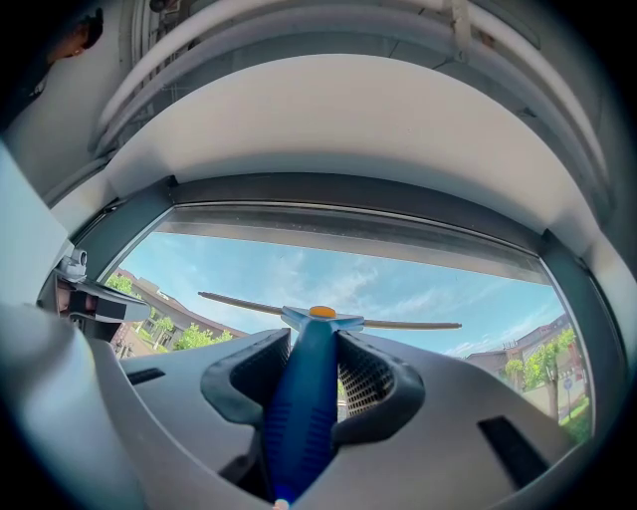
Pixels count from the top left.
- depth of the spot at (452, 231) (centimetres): 35
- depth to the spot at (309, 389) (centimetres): 6
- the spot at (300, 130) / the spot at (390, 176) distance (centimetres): 26
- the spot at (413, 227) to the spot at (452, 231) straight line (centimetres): 13
